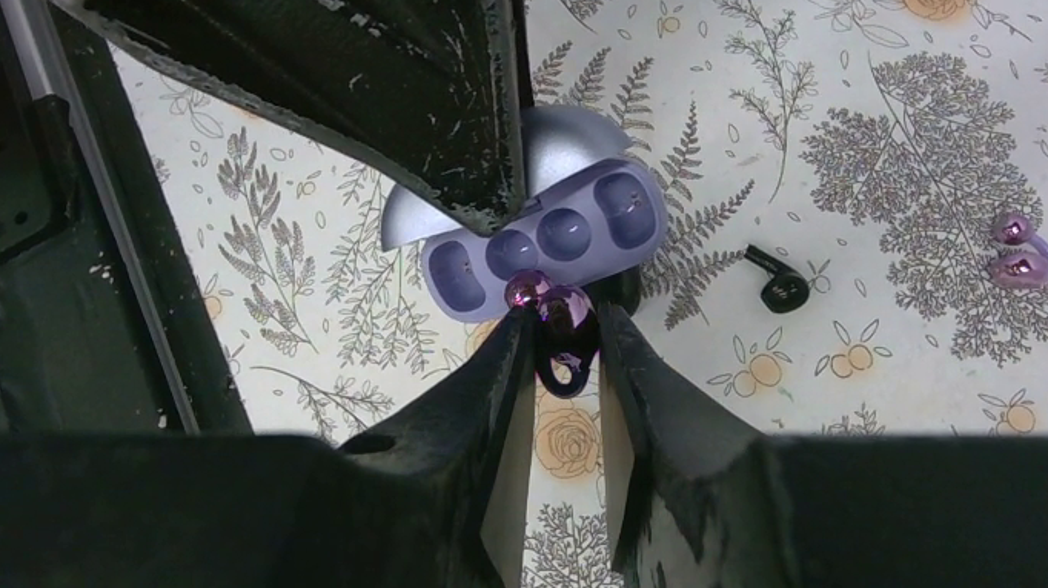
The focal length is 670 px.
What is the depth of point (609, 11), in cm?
30.5
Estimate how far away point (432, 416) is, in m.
0.085
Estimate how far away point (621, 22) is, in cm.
30.2
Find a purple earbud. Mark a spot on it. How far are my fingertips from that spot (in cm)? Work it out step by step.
Where the fingertips would meet: pixel (566, 321), depth: about 14.9 cm
Purple earbud: pixel (1022, 269), depth: about 24.6 cm
Ahead = object depth - fingertip depth = 24.6 - 14.9 = 9.7 cm
Right of the fingertips: about 17.0 cm
Down from the fingertips: about -0.7 cm
Straight-line distance = sqrt(ahead^2 + right^2 + down^2) = sqrt(9.7^2 + 17.0^2 + (-0.7)^2) = 19.6 cm
